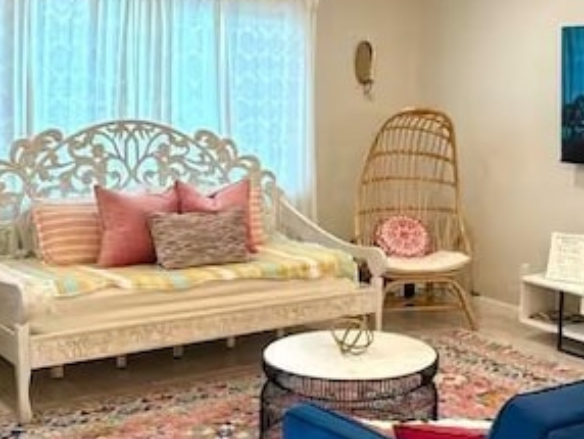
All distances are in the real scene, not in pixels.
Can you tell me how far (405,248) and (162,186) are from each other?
1.52 m

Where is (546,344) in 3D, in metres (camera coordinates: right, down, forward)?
(1.51, 0.74, 5.19)

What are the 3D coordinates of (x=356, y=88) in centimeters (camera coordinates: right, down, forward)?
(46, -92, 630)

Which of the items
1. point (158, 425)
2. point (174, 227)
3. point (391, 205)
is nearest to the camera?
point (158, 425)

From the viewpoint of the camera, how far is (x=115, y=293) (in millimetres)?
4339

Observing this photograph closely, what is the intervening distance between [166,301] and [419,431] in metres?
2.55

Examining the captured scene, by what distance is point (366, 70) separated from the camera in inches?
248

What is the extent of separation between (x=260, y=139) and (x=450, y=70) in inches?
59.6

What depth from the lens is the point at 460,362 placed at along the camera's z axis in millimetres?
4835

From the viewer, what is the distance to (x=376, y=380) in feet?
10.9

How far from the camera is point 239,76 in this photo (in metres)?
5.69

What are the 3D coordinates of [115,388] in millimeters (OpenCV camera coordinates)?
(-843, 827, 4553)

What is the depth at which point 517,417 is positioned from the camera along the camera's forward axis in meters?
1.74

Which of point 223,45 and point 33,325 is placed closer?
point 33,325

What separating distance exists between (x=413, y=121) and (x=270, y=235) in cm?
145

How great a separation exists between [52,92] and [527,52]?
286 cm

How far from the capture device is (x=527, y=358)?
16.0 feet

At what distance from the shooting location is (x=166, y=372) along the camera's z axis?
15.8 feet

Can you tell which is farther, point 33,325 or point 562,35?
point 562,35

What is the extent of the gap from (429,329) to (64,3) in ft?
9.27

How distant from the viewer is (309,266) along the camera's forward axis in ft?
15.9

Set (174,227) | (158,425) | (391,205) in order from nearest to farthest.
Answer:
(158,425) < (174,227) < (391,205)

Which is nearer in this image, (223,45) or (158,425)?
(158,425)
